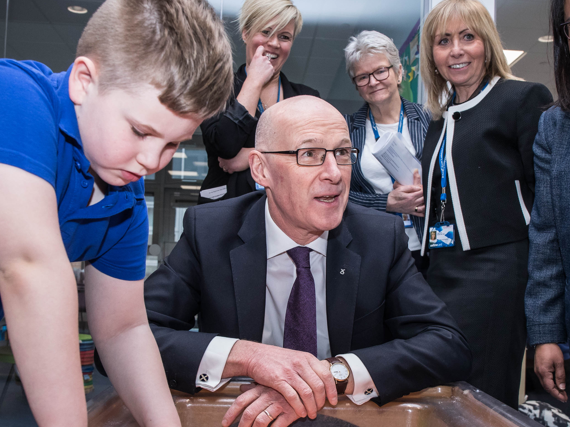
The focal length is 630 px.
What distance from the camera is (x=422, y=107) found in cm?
267

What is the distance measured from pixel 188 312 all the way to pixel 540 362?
0.97 m

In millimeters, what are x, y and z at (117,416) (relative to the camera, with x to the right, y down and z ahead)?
(-281, 342, 1050)

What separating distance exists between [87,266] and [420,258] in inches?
56.1

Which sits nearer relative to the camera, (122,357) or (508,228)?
(122,357)

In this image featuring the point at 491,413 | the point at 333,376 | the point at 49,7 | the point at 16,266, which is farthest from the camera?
the point at 49,7

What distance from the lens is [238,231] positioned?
5.50ft

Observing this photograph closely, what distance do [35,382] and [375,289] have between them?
990 millimetres

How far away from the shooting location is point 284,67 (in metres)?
5.06

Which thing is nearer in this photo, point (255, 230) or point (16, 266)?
point (16, 266)

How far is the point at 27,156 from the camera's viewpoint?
772mm

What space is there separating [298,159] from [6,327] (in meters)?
1.03

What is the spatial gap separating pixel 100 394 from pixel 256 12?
1.75 m

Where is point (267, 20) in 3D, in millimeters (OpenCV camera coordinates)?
(-63, -727, 2429)

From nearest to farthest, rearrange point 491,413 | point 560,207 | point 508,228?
1. point 491,413
2. point 560,207
3. point 508,228

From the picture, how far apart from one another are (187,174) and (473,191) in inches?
170

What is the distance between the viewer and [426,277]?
82.3 inches

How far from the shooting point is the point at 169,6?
0.88 metres

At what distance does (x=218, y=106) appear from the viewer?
0.93 m

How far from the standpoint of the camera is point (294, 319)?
1.58 m

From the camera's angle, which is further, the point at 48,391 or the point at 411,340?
the point at 411,340

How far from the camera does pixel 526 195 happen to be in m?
1.97

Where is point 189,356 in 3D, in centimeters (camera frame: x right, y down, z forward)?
(-19, 29, 128)
